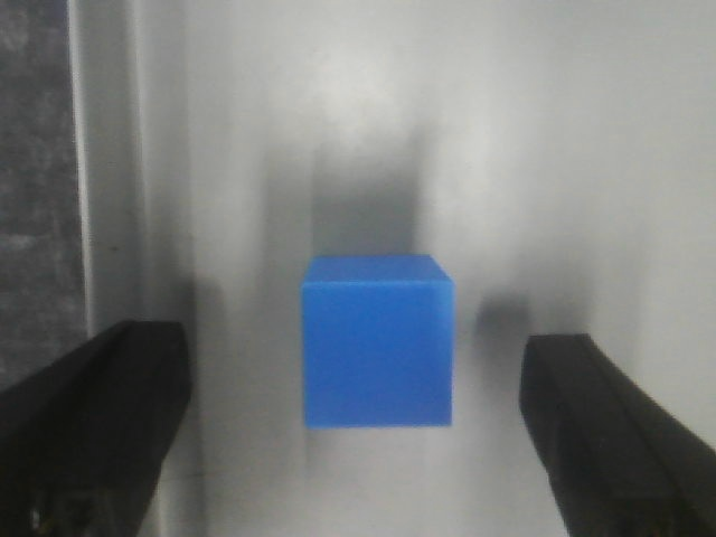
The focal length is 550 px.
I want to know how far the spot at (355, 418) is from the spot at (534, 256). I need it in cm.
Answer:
7.0 centimetres
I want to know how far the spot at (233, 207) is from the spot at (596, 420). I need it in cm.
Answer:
10.3 centimetres
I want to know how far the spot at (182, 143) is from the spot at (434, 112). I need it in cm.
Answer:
6.9 centimetres
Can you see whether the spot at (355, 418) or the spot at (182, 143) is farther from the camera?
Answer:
The spot at (182, 143)
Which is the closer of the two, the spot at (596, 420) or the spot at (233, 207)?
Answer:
The spot at (596, 420)
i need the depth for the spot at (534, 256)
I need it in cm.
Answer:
15.6 centimetres
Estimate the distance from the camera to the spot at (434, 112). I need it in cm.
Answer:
15.0 centimetres
